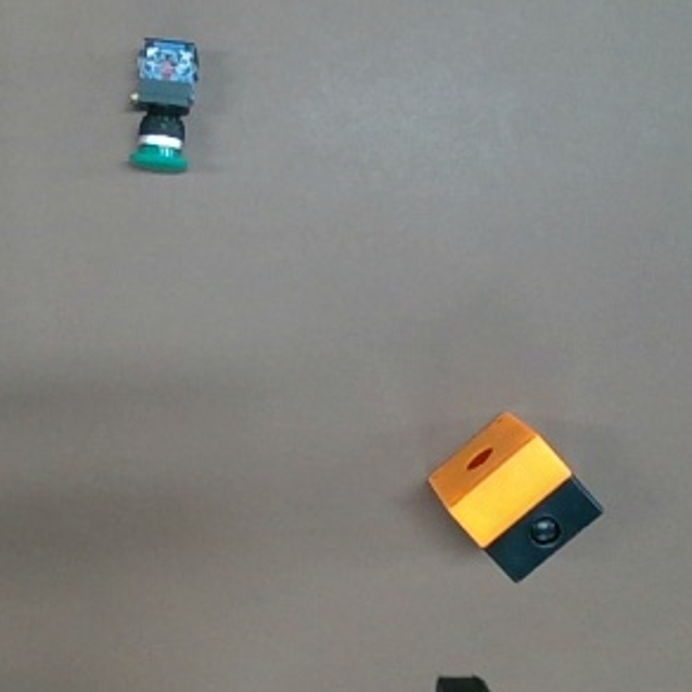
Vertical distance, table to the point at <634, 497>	0.0 inches
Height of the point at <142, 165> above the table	0.6 inches
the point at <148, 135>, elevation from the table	1.0 inches
